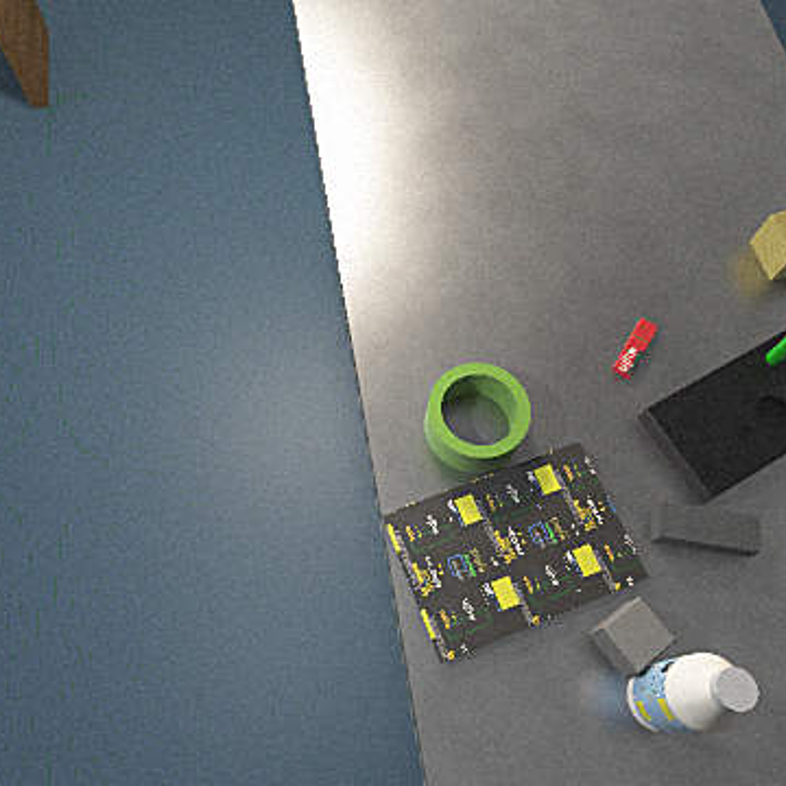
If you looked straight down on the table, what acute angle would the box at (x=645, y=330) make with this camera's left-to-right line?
Around 59°.
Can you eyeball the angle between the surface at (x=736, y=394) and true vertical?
Around 90°.
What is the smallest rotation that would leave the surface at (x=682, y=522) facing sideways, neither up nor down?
Around 90°.
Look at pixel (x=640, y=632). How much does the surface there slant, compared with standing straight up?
Around 90°.
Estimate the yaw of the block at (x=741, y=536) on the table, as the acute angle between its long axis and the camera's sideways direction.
Around 9°.
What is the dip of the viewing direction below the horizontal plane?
Around 67°.
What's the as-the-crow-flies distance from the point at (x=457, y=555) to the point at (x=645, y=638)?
Around 18 cm.
